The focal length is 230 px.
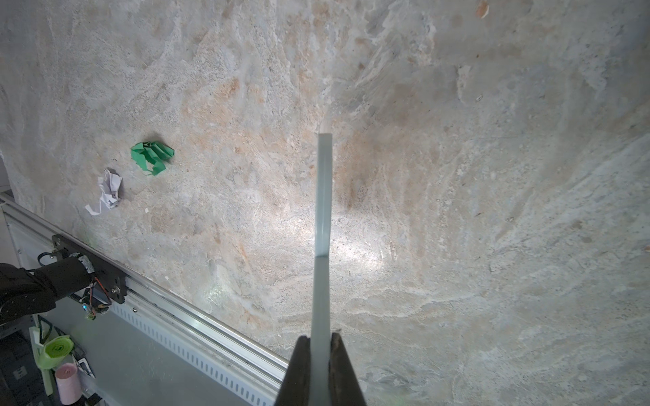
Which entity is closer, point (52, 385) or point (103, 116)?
point (103, 116)

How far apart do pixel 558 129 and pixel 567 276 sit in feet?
0.364

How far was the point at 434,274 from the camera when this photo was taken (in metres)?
0.224

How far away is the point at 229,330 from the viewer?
0.364 meters

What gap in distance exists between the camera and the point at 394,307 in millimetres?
250

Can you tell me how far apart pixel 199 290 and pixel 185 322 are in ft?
0.268

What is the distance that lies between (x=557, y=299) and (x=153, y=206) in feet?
1.585

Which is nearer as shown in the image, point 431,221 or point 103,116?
point 431,221

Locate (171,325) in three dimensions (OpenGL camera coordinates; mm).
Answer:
(-258, -179, -414)

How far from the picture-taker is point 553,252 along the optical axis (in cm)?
18.5

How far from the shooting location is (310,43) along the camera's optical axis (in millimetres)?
205

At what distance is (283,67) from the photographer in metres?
0.220

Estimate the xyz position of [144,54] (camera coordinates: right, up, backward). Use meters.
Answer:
(-0.203, 0.185, -0.274)

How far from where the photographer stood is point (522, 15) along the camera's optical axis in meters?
0.154

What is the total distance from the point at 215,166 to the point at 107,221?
275 mm

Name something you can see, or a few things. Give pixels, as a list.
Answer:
- hand brush (324,210)

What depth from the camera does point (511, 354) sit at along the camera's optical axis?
21.9 cm

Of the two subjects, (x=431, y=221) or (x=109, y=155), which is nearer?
(x=431, y=221)
